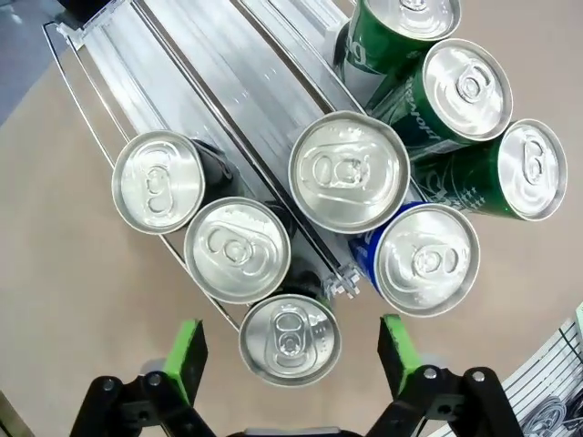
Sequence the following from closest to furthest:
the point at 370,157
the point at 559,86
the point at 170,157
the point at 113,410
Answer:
the point at 113,410 < the point at 370,157 < the point at 170,157 < the point at 559,86

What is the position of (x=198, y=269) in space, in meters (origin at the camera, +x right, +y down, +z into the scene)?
(-0.047, 0.024, 0.157)

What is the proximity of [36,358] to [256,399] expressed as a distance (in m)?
0.287

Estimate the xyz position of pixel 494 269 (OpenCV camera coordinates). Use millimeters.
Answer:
(199, 47, 279)

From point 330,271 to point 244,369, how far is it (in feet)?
0.419

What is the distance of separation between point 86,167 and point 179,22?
0.167m

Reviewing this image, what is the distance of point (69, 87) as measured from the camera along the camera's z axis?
0.886 feet

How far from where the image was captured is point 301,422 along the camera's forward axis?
296mm

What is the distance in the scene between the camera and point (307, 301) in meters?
0.155

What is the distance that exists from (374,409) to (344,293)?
136 mm

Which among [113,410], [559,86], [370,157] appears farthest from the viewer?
[559,86]

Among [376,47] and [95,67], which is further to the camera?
[95,67]

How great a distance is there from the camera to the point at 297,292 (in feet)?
0.555

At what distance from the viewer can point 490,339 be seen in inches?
11.23

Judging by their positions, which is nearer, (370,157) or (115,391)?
(115,391)

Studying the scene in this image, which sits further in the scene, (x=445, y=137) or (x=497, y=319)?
(x=497, y=319)

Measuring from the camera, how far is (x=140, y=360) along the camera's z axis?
0.962 ft

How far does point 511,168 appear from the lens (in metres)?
0.133

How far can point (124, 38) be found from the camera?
0.261 metres

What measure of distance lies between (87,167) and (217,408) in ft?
0.908

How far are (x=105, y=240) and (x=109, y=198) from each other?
41 mm

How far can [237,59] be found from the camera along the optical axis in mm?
262

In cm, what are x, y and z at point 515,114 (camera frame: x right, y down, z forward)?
(22.7, -10.9, 26.8)
